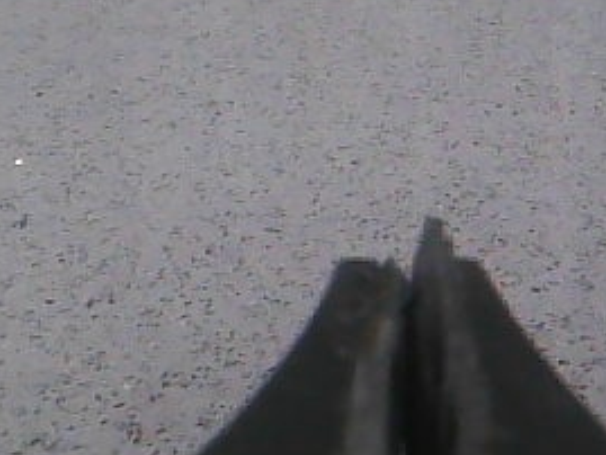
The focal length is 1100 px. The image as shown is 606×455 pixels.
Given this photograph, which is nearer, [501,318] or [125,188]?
[501,318]

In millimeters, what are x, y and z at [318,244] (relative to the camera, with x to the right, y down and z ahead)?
(6, 6, 398)

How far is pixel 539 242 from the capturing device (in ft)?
1.274

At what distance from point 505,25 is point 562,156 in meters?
0.116

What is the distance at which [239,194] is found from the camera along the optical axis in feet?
1.397

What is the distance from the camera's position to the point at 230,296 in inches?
15.00

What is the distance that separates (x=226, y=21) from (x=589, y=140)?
199mm

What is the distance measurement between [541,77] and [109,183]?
19.0 centimetres

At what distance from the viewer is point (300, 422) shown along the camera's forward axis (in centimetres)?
8.6

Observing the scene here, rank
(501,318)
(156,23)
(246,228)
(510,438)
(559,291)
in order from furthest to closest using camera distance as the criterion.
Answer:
1. (156,23)
2. (246,228)
3. (559,291)
4. (501,318)
5. (510,438)

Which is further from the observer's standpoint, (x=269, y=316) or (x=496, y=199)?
(x=496, y=199)

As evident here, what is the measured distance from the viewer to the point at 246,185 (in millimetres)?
431

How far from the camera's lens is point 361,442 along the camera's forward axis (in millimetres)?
83

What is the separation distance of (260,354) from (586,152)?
160 millimetres

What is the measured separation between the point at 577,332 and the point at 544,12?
226 millimetres

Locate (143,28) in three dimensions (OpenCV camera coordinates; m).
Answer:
(-0.079, -0.098, 0.546)

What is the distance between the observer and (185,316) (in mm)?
375

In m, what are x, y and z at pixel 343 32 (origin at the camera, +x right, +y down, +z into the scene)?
(0.019, -0.093, 0.527)

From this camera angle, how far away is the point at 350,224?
0.406 meters

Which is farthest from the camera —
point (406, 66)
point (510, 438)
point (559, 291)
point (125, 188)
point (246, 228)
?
point (406, 66)

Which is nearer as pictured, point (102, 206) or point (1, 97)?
point (102, 206)

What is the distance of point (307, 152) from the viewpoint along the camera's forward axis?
0.446m
